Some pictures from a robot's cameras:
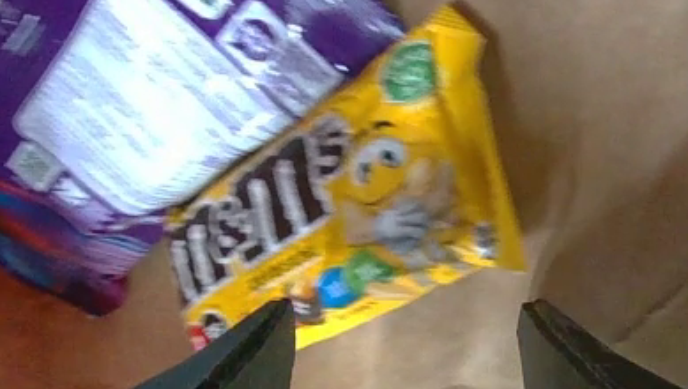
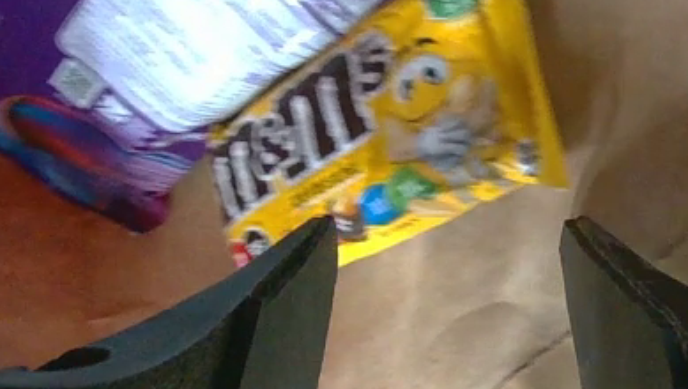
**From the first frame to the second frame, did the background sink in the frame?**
no

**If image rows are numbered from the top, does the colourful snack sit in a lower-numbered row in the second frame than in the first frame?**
yes

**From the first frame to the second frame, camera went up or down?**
down

